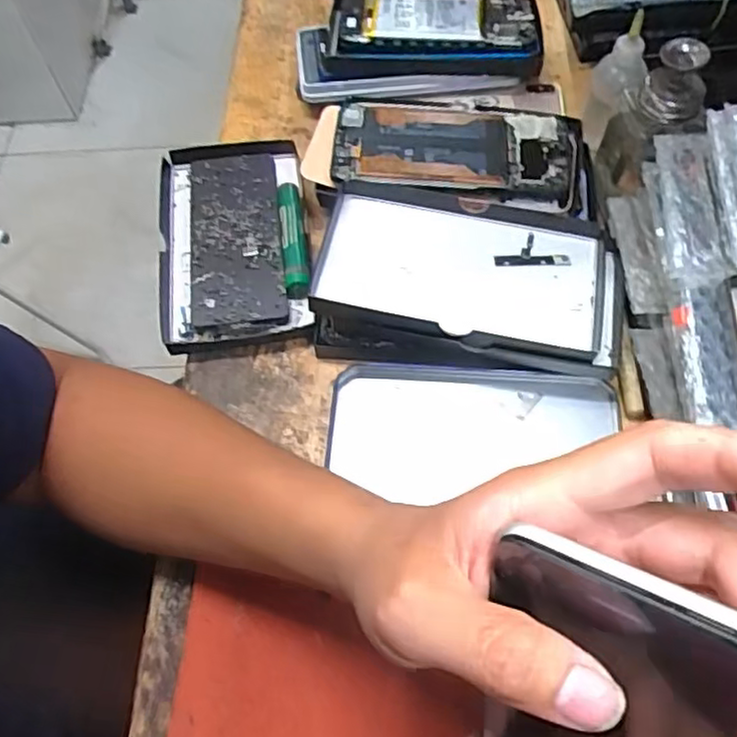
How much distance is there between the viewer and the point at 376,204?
0.45 m

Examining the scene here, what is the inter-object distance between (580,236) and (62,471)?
0.35 metres

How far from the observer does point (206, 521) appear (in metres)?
0.31

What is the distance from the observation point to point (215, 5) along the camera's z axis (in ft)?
4.97

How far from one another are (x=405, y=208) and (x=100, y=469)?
0.25 metres

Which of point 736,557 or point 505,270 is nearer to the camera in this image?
point 736,557

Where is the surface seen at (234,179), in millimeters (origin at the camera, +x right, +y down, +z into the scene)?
(-100, -142, 501)

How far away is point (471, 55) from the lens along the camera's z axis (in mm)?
530

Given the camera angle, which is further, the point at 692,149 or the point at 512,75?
the point at 512,75

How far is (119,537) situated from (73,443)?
0.05m

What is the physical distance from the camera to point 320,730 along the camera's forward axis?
1.089 feet

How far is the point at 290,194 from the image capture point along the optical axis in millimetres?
489

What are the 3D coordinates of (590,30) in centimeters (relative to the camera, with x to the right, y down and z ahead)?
(18.6, -28.3, 55.9)

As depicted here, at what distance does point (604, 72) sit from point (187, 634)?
0.46 m

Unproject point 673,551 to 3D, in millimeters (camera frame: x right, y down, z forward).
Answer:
(92, 55, 201)

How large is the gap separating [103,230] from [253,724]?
3.926 feet

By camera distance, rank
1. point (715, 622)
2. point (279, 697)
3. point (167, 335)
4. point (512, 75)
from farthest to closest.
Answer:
point (512, 75), point (167, 335), point (279, 697), point (715, 622)

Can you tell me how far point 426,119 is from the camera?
1.589ft

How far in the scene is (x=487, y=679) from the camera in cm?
18.3

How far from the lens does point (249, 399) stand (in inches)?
16.94

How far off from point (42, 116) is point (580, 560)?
4.946 ft

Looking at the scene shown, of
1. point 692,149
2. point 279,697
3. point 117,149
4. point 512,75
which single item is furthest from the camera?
point 117,149

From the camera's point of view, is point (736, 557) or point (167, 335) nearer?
point (736, 557)
